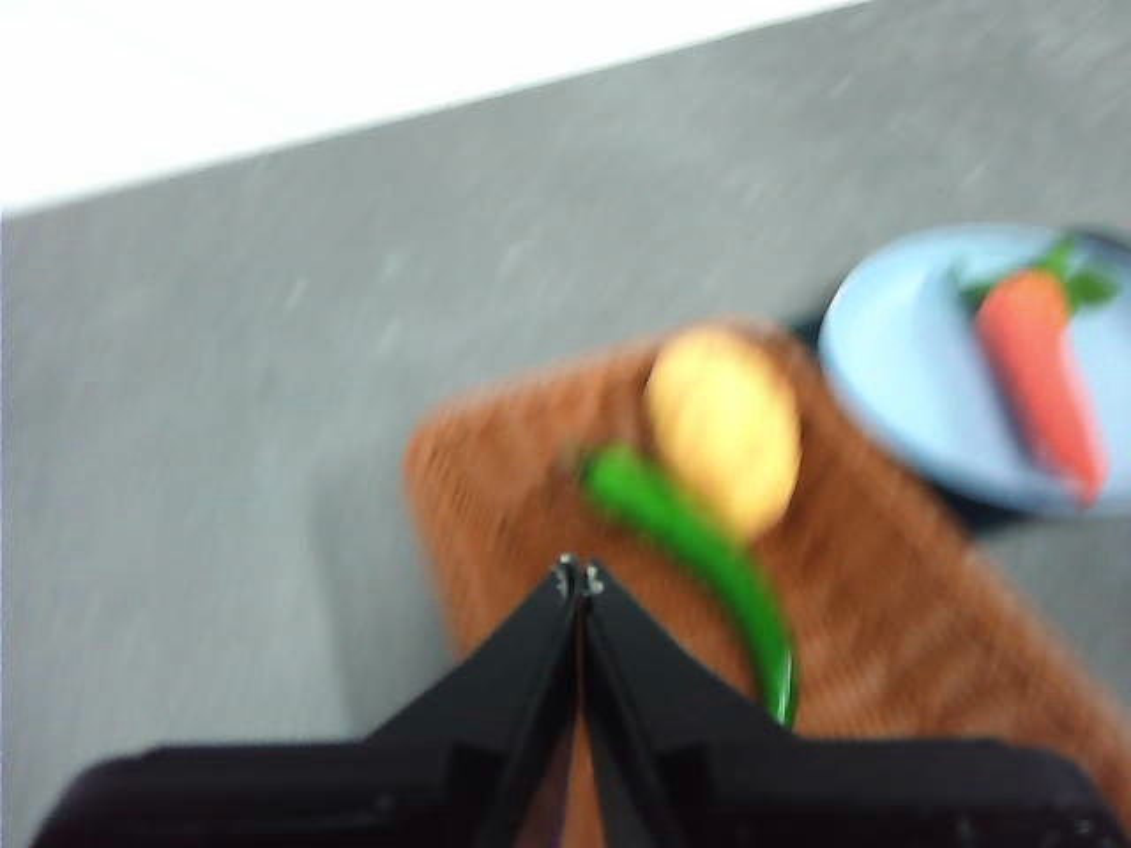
### Does the carrot come before or after the image centre in a right-to-left scan?
before

### Reading the scene left to right like a line of text, which comes first, the yellowish potato or the carrot?
the yellowish potato

### If the photo were rotated 90 degrees clockwise, which would be further left: the green pepper at x=626, y=486 or the carrot?
the green pepper

